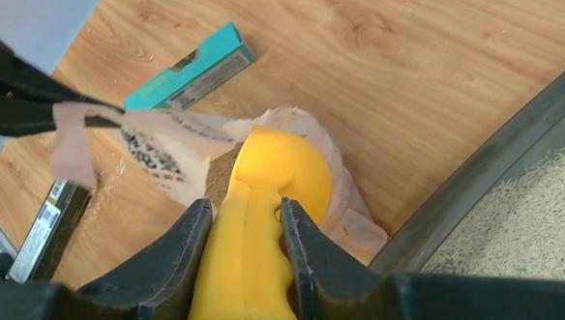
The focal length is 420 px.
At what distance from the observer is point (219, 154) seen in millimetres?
278

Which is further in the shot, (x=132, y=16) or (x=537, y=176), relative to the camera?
(x=132, y=16)

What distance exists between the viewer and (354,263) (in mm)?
90

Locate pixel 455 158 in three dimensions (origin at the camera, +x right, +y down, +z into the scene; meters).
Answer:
(0.182, -0.002, 0.458)

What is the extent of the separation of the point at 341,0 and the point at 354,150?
7.83 inches

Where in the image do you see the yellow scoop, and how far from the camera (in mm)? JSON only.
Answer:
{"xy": [264, 220], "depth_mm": 128}

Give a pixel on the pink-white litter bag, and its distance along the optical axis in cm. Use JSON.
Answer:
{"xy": [157, 147], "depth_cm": 28.6}

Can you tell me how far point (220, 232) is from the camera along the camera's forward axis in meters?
0.12

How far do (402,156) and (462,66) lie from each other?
0.12 meters

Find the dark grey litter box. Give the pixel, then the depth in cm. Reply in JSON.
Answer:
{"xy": [515, 123], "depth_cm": 38.0}

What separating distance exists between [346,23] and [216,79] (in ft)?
0.60

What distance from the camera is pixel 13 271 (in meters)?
0.57

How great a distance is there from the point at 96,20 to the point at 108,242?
37.6 centimetres

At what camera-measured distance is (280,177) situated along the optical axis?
6.97 inches

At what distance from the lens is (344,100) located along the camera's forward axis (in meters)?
0.51

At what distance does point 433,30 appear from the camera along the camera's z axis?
1.623ft

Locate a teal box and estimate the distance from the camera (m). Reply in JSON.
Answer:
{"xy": [200, 74], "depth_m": 0.529}

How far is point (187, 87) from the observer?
21.23 inches

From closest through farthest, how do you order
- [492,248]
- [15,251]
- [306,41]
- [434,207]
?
[434,207] < [492,248] < [306,41] < [15,251]

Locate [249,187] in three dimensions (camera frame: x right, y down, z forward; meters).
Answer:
(-0.013, 0.011, 0.161)

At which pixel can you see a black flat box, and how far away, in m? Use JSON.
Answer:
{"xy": [55, 224], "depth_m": 0.558}

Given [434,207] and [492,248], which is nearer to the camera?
[434,207]
